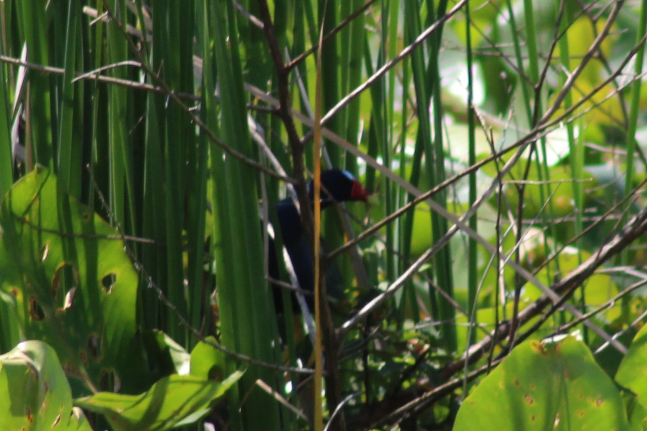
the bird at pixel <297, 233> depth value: 159.5 cm.
